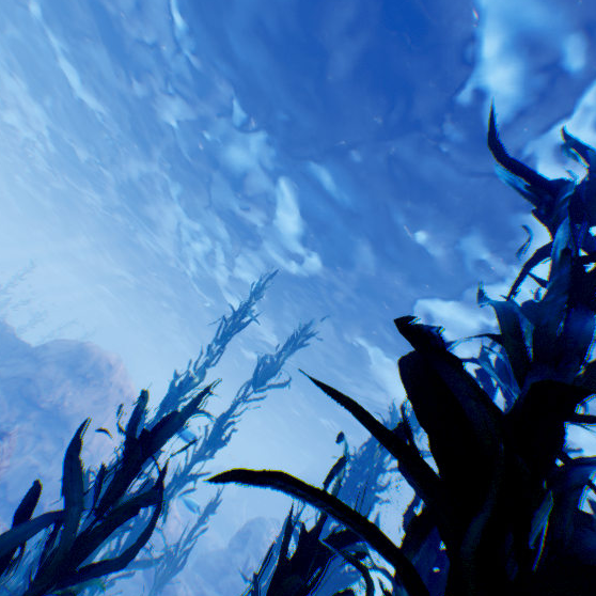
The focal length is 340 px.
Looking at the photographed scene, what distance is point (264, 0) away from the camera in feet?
27.2

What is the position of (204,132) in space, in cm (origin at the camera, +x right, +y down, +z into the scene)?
(-361, -636, 1271)

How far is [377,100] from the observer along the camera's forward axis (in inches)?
338

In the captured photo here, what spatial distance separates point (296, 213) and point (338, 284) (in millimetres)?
3653

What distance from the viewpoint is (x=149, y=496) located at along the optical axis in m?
2.15

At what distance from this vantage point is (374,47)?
25.6ft

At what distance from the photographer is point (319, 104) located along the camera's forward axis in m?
9.47

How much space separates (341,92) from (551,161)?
522 centimetres

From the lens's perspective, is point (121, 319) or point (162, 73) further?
point (121, 319)

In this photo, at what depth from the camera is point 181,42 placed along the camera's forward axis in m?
10.4

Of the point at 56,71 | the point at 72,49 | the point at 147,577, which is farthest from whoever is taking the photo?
the point at 56,71

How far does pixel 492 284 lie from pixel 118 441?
16357 millimetres

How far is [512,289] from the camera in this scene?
2.48 metres

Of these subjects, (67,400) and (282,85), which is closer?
(282,85)

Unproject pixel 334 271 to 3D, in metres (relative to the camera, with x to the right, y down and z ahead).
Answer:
(1.51, -1.12, 14.29)

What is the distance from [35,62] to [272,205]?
46.4 feet

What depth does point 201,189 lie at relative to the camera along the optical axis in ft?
50.5

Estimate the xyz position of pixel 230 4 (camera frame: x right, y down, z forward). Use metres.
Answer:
(-1.84, -7.92, 8.81)

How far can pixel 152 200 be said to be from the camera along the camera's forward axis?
18.6 metres

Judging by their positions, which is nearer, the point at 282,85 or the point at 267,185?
the point at 282,85

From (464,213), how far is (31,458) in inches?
647

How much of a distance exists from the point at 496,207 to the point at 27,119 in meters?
26.4

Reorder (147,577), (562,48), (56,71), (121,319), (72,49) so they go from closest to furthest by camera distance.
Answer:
(562,48) < (147,577) < (72,49) < (56,71) < (121,319)
